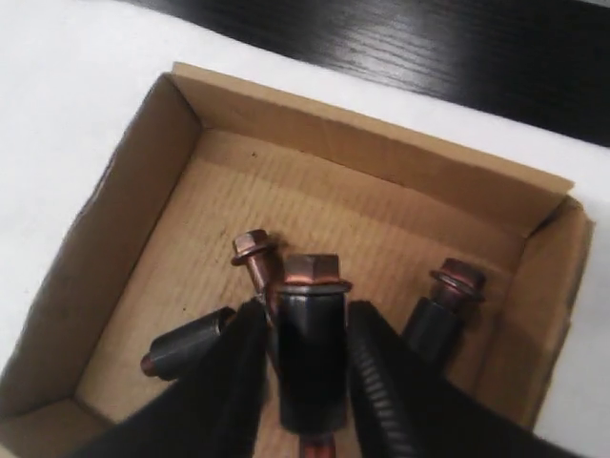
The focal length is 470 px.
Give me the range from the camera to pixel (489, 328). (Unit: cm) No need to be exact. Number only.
17
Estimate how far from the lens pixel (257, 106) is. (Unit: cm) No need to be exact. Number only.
18
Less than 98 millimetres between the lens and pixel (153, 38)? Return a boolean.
false
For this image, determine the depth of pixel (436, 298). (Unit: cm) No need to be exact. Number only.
17
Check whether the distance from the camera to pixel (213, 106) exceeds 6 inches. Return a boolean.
true
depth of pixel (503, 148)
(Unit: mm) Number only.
194
